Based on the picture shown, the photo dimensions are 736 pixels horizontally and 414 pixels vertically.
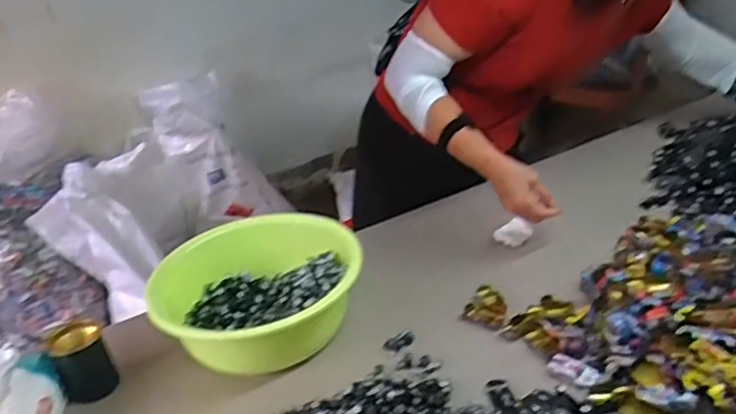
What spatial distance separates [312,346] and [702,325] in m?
0.542

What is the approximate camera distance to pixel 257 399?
2.795 feet

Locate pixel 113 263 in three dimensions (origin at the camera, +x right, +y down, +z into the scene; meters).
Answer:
(-0.868, 0.191, 2.127)

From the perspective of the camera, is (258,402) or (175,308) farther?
(175,308)

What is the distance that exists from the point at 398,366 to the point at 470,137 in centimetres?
41.8

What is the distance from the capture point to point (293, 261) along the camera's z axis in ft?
3.577

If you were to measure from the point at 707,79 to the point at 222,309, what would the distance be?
4.580 ft

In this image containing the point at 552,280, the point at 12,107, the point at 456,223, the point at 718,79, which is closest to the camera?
the point at 552,280

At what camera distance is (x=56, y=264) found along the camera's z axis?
2.229 metres

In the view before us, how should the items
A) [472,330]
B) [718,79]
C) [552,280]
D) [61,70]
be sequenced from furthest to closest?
[61,70] → [718,79] → [552,280] → [472,330]

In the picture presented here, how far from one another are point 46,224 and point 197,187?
0.538 m

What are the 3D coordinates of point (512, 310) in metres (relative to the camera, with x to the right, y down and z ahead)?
(0.264, 0.189, 1.158)

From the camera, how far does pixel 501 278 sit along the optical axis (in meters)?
1.185

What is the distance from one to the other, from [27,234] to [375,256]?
1447mm

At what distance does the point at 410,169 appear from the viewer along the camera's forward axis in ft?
4.323

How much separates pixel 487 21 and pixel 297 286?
57.6 centimetres

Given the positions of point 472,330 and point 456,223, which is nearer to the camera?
point 472,330

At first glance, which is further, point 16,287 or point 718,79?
point 16,287

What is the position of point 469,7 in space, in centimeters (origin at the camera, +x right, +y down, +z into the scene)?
(18.4, -36.3, 115.4)

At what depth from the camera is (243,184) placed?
7.869ft

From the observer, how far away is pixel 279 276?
111.0 cm

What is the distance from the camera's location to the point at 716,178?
4.254 ft

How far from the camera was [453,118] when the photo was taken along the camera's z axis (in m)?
1.153
